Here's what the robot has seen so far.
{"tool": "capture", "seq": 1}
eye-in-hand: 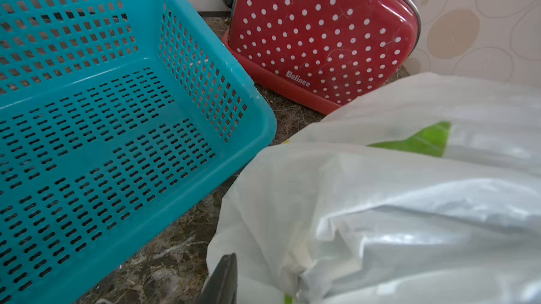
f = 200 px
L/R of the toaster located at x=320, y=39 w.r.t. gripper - right
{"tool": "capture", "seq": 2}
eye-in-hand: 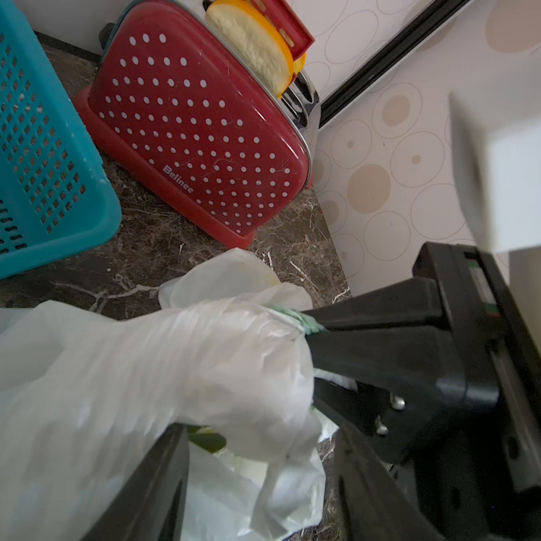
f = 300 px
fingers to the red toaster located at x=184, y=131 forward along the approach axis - 0.30 m
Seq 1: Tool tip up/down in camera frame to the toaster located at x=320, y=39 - up
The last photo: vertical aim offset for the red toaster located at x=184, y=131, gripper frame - 0.07 m up
